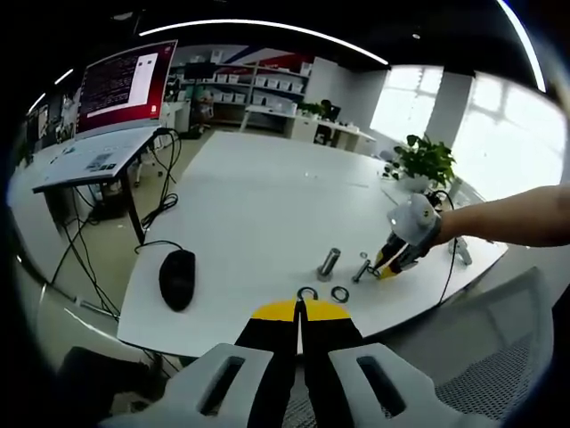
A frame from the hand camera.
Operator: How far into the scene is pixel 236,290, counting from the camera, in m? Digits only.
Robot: 0.281
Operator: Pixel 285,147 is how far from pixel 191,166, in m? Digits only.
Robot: 0.554
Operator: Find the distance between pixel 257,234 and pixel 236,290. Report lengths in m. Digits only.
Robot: 0.146
